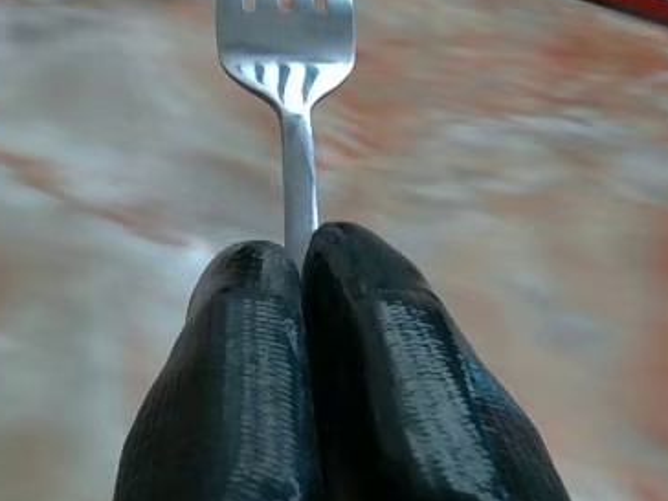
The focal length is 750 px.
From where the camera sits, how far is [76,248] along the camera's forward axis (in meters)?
0.28

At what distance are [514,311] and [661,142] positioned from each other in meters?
0.22

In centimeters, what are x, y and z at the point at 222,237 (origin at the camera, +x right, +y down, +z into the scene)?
(-4.6, -0.5, 30.3)

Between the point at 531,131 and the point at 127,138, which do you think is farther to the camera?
the point at 531,131

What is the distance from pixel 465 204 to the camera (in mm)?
360

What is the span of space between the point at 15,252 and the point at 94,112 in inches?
4.67

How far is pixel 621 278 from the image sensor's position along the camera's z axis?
33.5cm

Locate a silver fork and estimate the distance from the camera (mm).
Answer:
(287, 52), 132 mm

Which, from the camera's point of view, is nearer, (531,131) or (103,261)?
(103,261)

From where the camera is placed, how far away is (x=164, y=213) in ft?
1.01

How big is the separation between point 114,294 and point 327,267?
0.641 feet

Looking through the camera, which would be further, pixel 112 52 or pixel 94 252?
pixel 112 52

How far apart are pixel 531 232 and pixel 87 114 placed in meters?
0.22

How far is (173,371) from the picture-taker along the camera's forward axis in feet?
0.22

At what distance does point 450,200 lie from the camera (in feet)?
1.18

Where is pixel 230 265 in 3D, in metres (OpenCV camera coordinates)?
(-0.012, 0.002, 0.086)

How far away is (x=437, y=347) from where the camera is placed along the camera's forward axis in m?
0.07

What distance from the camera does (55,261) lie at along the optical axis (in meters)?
0.27
